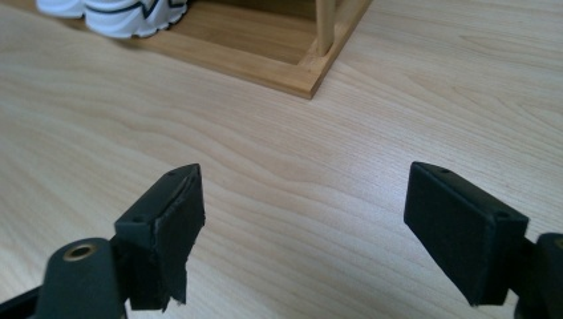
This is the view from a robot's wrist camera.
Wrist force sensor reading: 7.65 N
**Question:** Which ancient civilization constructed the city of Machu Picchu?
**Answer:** The Inca civilization constructed Machu Picchu.

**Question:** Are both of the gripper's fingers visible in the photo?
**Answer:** Yes, both of the gripper's fingers are visible.

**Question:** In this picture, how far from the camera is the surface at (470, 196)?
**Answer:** 7.4 centimeters

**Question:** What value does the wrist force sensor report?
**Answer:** The wrist force sensor reports 7.65 N.

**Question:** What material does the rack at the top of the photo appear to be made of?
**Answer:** The rack appears to be made of wood or bamboo.

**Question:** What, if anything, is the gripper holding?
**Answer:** The gripper is not holding anything.

